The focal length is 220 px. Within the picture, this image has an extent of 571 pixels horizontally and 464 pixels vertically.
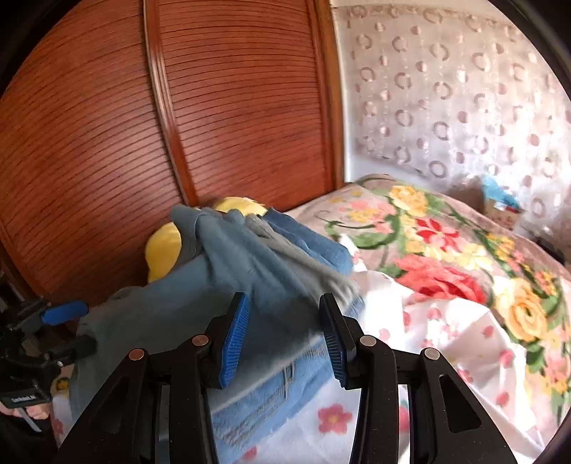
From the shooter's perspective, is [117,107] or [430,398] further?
[117,107]

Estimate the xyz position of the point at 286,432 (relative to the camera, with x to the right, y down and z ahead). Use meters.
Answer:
(0.004, 0.179, 0.162)

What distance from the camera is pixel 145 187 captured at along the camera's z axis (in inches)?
17.65

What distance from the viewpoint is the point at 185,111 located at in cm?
42.8

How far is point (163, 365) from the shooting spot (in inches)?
2.62

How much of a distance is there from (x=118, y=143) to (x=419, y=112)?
0.964 m

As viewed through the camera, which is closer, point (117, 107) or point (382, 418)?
point (382, 418)

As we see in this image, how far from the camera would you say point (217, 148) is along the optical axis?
1.734ft

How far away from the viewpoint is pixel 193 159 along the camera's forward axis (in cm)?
50.0

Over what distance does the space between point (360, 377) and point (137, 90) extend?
58.8cm

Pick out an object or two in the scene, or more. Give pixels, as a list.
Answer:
- white flowered sheet (428, 339)
- floral blanket (446, 243)

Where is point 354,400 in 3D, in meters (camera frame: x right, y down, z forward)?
(0.072, 0.154, 0.178)

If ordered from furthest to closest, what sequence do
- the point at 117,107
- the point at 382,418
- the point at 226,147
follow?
the point at 226,147 → the point at 117,107 → the point at 382,418

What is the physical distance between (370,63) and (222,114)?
64.1 cm

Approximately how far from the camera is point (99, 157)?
0.340m

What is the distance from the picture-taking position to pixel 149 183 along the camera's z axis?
1.479ft

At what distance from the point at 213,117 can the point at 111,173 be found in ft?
0.942

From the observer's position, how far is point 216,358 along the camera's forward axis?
0.071m
